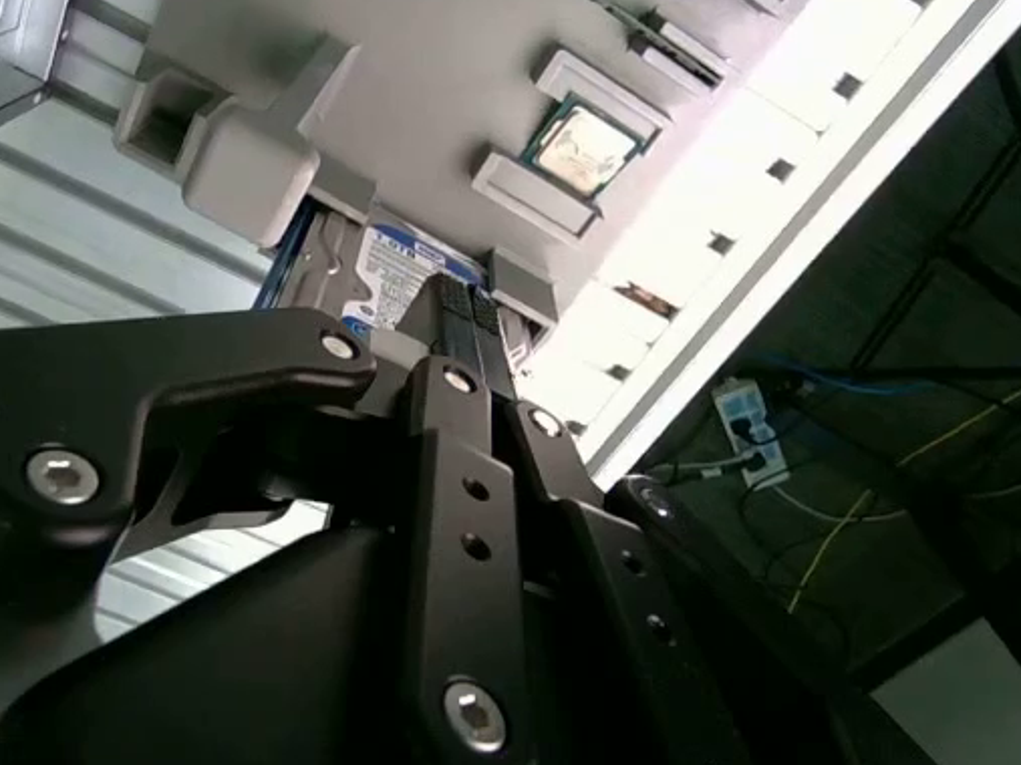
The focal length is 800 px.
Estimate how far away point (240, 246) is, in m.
0.380
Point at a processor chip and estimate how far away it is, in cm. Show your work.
Location: (582, 151)
Edge pixels: (548, 128), (620, 172)
Span in pixels = √((620 - 548)² + (172 - 128)²) = 84 px
Real span ≈ 3.6 cm
Depth = focal length × real span / span in pixels = 800 × 3.6 / 84 = 34.3 cm
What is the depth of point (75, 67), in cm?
33.8
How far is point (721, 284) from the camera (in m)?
0.377
